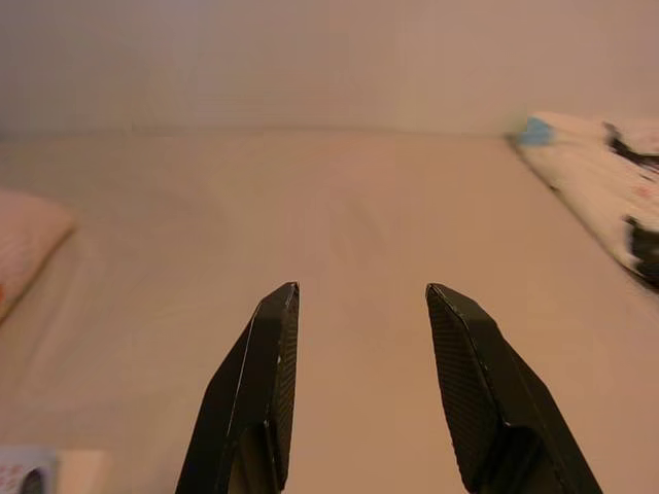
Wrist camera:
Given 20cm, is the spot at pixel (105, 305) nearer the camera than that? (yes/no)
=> No
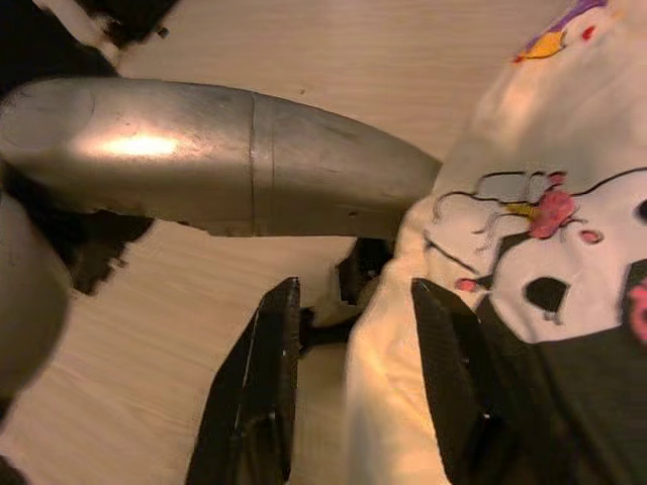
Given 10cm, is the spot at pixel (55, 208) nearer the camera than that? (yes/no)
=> No
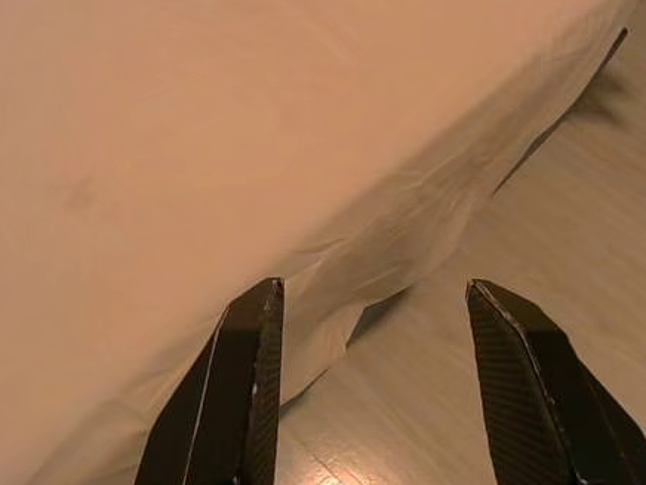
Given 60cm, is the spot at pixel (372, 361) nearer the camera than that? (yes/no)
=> No
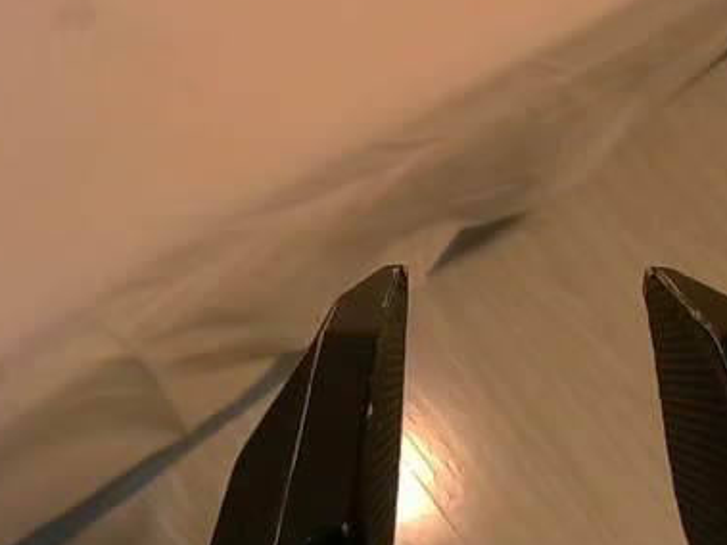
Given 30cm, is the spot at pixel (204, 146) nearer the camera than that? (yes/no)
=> No
